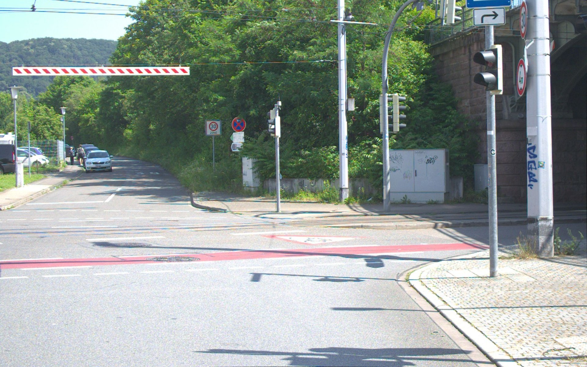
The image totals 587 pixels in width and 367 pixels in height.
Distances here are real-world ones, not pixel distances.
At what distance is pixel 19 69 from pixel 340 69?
12309mm

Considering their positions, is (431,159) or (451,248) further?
(431,159)

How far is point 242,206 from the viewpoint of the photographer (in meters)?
33.7

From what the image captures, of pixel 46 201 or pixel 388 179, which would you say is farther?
pixel 46 201

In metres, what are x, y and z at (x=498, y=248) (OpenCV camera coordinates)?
(3.80, 1.26, 19.27)

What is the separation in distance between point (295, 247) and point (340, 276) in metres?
4.09

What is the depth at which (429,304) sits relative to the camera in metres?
11.9

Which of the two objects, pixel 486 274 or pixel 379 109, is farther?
pixel 379 109

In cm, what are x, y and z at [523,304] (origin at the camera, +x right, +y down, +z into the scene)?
(252, 134, 1138)

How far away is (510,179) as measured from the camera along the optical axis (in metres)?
33.8

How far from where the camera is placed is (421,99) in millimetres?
36438

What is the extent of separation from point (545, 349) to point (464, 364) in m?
0.89

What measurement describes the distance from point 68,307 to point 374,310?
130 inches

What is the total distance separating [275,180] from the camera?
37.4m

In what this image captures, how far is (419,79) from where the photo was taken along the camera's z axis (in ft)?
121

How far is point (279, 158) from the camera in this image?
37.0 metres

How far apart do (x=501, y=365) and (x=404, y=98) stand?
23.4 metres

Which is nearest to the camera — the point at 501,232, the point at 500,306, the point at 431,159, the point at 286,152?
the point at 500,306

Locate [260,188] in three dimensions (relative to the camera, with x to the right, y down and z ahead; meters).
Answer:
(-1.13, 0.30, 37.71)

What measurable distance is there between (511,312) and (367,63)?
85.2 feet

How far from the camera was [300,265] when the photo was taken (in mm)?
15998

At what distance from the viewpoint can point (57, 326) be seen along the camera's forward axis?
32.8 ft

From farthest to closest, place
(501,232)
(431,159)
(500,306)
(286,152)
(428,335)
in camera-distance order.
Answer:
(286,152), (431,159), (501,232), (500,306), (428,335)
